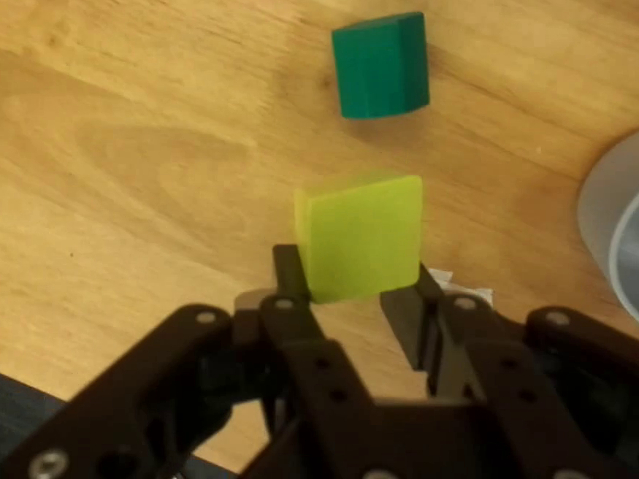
Operator: between the cup and the yellow block located at (x=365, y=238) which is further from camera
Robot: The cup
Operator: Distance between the yellow block located at (x=365, y=238) and the green block located at (x=383, y=66) please
(Unit: meters)
Robot: ~0.102 metres
Operator: Does the green block located at (x=383, y=66) measure less than 0.062 metres from side to side? Reply YES or NO.
Robot: YES
Operator: camera to the green block located at (x=383, y=66) distance pls
(Unit: meters)
Robot: ~0.217 metres
